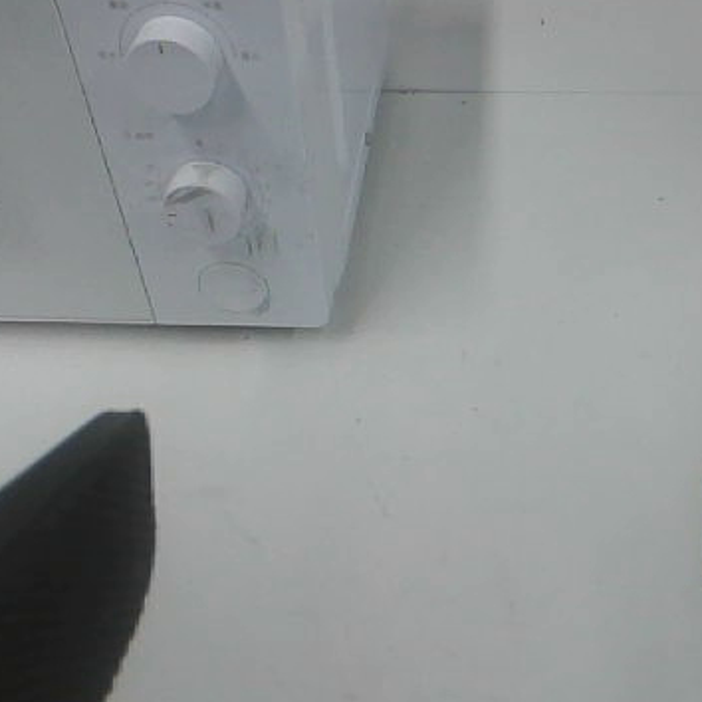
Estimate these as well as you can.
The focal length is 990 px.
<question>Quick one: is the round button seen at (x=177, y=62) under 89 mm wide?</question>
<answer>Yes</answer>
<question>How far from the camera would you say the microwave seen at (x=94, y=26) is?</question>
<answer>406 mm</answer>
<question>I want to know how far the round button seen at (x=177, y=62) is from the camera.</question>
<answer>395 mm</answer>
